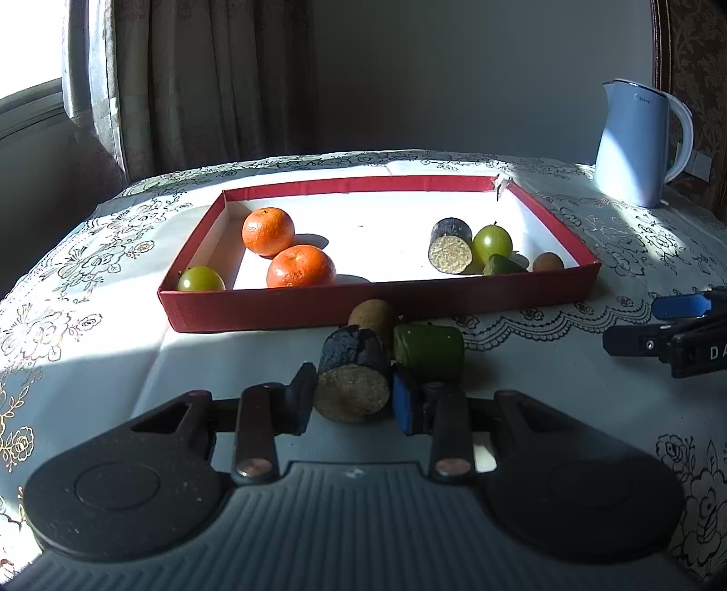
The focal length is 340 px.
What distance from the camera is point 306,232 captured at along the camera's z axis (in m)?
0.307

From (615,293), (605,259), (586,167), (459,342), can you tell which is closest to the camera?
(459,342)

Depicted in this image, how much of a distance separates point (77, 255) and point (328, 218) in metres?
0.301

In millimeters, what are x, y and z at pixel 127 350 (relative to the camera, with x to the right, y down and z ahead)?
(-150, 41, 185)

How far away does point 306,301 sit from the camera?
0.189 meters

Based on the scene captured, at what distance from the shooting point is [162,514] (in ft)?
0.137

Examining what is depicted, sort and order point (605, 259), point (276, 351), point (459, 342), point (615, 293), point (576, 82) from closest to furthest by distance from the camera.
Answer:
point (459, 342) → point (276, 351) → point (615, 293) → point (605, 259) → point (576, 82)

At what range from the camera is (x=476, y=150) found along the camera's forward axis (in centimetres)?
115.7

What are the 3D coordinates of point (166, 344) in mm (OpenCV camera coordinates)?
(-122, 36, 193)

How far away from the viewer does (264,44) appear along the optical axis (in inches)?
34.18

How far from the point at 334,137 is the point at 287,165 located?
31.20 inches

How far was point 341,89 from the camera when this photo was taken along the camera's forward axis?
1.114 metres

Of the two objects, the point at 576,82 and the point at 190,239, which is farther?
the point at 576,82

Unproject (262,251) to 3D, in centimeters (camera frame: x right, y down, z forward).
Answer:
(-7.3, -3.0, 26.1)

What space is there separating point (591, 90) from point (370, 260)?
1.370 m

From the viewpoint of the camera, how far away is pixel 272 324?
0.200 meters

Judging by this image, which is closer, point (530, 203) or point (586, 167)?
point (530, 203)

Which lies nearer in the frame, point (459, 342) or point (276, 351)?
point (459, 342)

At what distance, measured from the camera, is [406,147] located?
1.194 meters

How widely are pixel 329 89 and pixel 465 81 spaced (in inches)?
20.07

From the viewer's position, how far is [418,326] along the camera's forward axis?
0.164 metres

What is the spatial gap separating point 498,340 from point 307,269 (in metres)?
0.125

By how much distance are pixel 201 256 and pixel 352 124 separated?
3.615 ft
